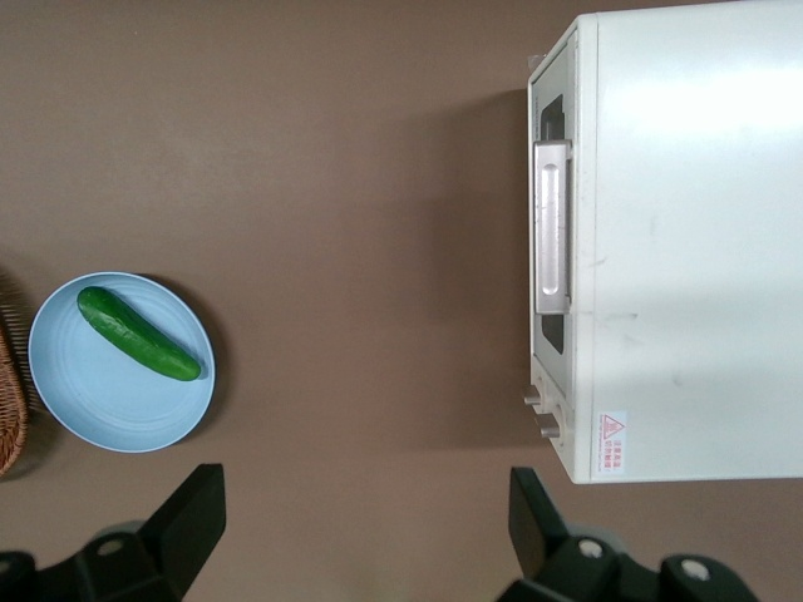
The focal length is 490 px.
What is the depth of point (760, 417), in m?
0.381
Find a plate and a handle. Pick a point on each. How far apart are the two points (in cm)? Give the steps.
Plate: at (121, 406), depth ~ 60.2 cm
Handle: at (550, 169), depth ~ 36.9 cm
Difference across the image ~ 52.4 cm
Depth difference = 60.2 - 36.9 = 23.3 cm
Distance = sqrt(difference across the image**2 + depth difference**2) = sqrt(52.4**2 + 23.3**2) = 57.3 cm
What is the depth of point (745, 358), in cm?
37.0
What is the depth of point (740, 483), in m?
0.601
